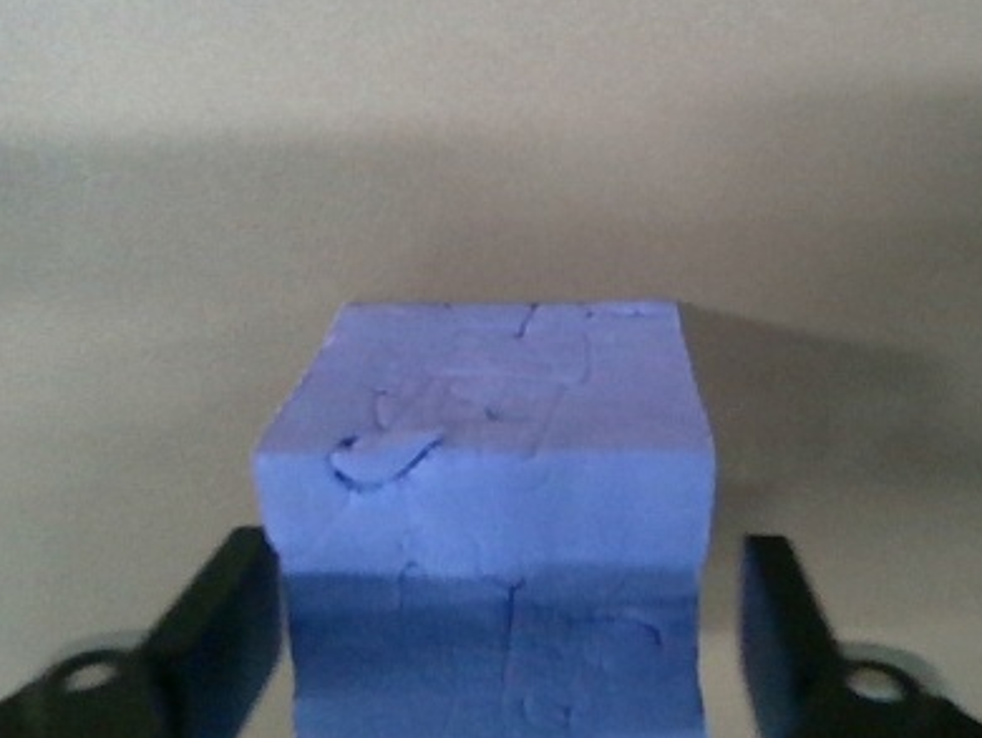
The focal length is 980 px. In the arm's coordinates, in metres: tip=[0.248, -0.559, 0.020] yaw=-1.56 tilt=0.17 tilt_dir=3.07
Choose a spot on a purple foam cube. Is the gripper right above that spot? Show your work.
Purple foam cube: pixel (489, 550)
Spot straight below the gripper: (510, 601)
Gap right in the picture: about 0.000 m
Gap up in the picture: about 0.029 m
Picture right, in the arm's axes = (cos(yaw), sin(yaw)) = (cos(-1.56), sin(-1.56)) = (0.011, -1.000)
Picture up, in the arm's axes = (-sin(yaw), cos(yaw)) = (1.000, 0.011)
Move = gap right * picture right + gap up * picture up = 0.000 * (0.011, -1.000) + 0.029 * (1.000, 0.011) = (0.029, 0.000) m
Goal = tip + move = (0.248, -0.559) + (0.029, 0.000) = (0.277, -0.559) m
Length of the move = sqrt(0.029^2 + 0.000^2) = 0.029 m
Lined up (within 0.02 m)? 0.029 >= 0.02, so no
